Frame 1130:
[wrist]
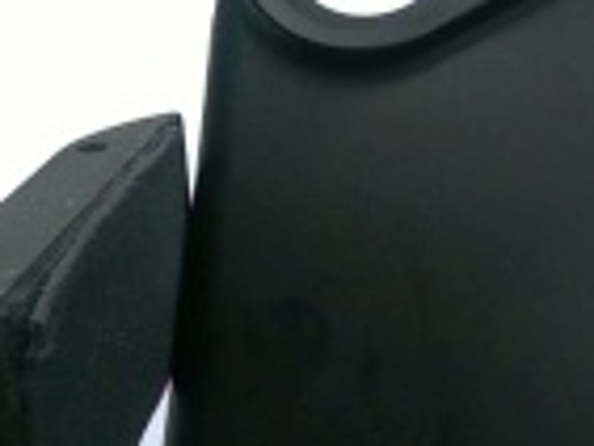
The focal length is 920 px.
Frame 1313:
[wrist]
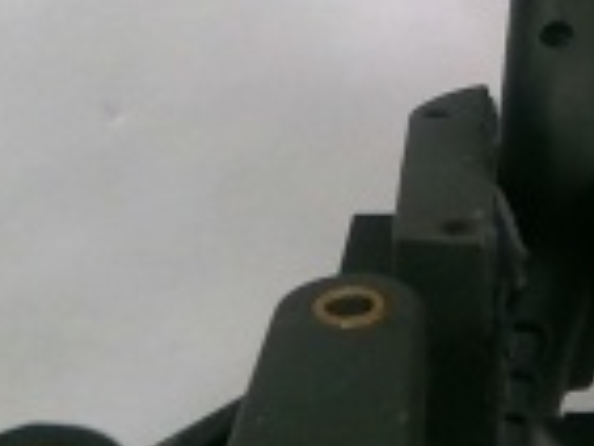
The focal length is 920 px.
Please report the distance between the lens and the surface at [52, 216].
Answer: Approx. 23.8cm
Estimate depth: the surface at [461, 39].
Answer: Approx. 29.7cm
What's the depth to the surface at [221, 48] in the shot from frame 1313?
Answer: Approx. 27.0cm
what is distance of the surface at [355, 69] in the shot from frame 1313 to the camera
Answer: Approx. 28.1cm
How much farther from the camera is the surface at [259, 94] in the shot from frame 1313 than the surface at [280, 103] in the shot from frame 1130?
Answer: 17.4cm
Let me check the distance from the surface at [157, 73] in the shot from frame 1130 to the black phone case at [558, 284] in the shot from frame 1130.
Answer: Approx. 20.8cm
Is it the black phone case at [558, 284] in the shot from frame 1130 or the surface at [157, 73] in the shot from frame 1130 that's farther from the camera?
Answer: The surface at [157, 73] in the shot from frame 1130
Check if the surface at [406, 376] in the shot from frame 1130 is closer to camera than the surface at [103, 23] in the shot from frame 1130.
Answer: Yes
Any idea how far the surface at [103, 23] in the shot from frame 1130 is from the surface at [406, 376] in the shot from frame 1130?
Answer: Approx. 22.9cm
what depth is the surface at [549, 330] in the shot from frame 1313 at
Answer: Approx. 9.3cm
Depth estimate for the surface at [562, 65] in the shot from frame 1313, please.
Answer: Approx. 8.5cm
